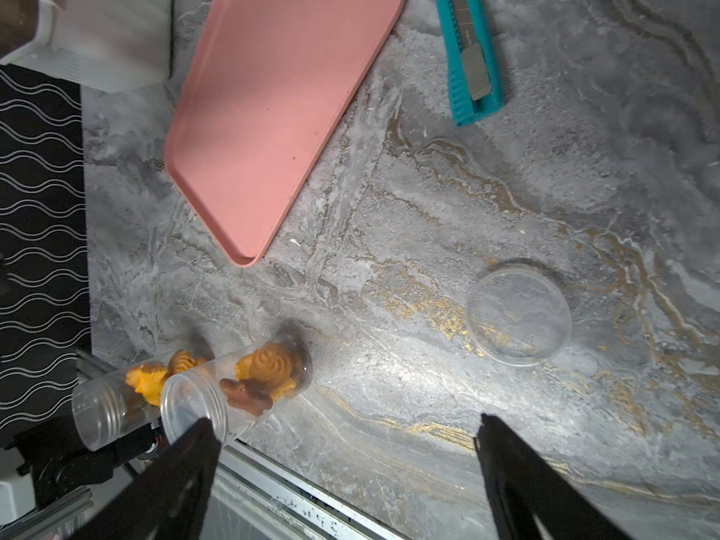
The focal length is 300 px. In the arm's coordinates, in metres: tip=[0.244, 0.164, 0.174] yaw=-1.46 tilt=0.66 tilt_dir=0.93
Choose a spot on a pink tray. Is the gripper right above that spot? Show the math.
Pink tray: pixel (283, 55)
Going straight down, the gripper lands at: (454, 327)
Gap right in the picture ~ -0.168 m
Gap up in the picture ~ 0.240 m
Picture right, in the arm's axes = (cos(yaw), sin(yaw)) = (cos(-1.46), sin(-1.46)) = (0.111, -0.994)
Picture up, in the arm's axes = (-sin(yaw), cos(yaw)) = (0.994, 0.111)
Move = gap right * picture right + gap up * picture up = -0.168 * (0.111, -0.994) + 0.240 * (0.994, 0.111) = (0.220, 0.194) m
New position = tip + move = (0.244, 0.164) + (0.220, 0.194) = (0.464, 0.358) m
Distance to move = sqrt(0.220**2 + 0.194**2) = 0.293 m
Lined up (within 0.02 m)? 0.293 >= 0.02, so no
